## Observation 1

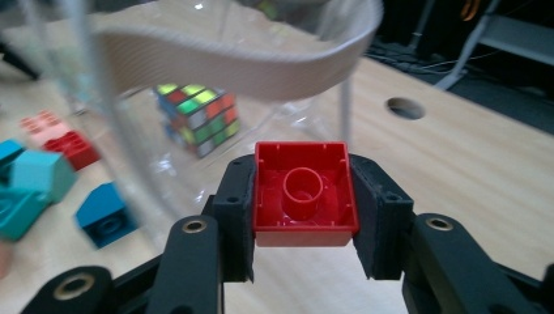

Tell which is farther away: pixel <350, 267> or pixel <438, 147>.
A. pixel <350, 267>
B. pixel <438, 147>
B
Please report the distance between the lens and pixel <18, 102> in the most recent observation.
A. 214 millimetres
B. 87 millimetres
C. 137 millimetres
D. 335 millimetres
D
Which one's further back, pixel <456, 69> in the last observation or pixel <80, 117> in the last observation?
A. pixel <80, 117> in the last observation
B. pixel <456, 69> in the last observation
B
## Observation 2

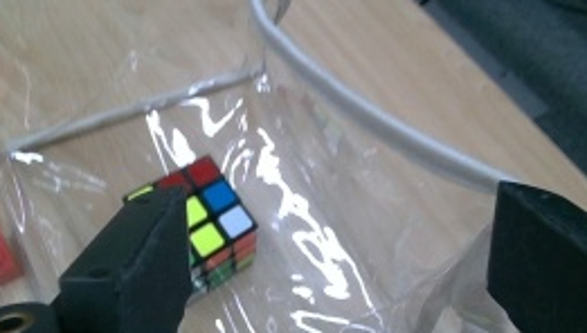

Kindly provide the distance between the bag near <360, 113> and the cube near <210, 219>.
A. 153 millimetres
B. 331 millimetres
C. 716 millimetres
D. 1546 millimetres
A
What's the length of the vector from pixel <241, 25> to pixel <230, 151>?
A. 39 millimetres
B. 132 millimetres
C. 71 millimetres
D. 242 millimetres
B
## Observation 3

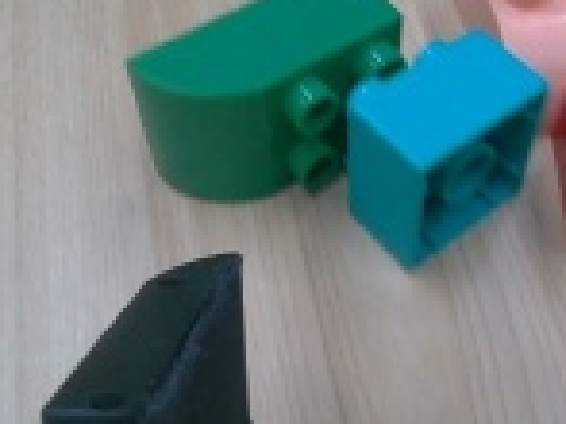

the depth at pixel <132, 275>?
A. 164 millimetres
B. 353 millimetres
A
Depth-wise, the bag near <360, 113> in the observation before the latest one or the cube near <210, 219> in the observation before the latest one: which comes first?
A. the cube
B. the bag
B
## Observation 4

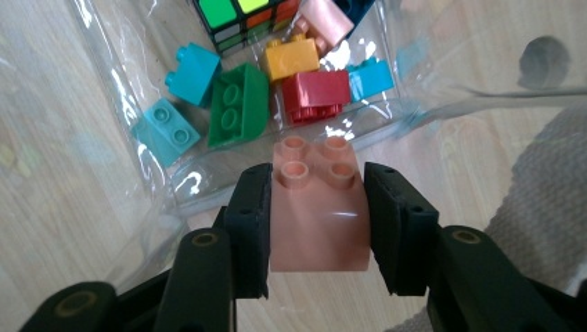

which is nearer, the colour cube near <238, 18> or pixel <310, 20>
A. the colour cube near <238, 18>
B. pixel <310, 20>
A
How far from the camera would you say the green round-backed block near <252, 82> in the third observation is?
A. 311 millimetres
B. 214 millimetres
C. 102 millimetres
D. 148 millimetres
D
